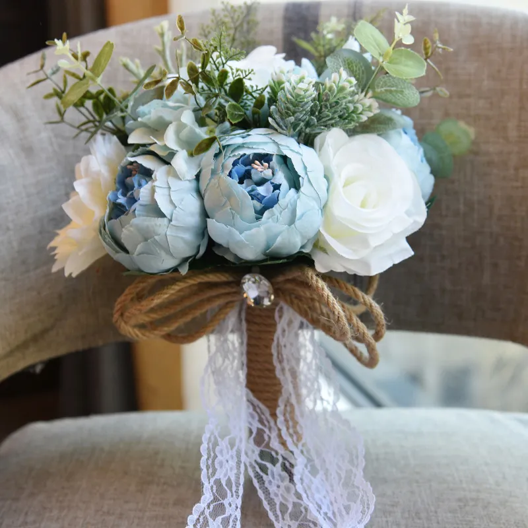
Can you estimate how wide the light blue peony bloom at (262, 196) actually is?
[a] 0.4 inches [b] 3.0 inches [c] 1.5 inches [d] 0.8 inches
[b]

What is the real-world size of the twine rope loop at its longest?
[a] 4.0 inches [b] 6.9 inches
[b]

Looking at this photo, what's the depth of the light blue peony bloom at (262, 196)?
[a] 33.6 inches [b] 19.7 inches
[b]

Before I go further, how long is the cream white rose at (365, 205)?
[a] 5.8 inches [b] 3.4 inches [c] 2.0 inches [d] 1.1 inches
[b]

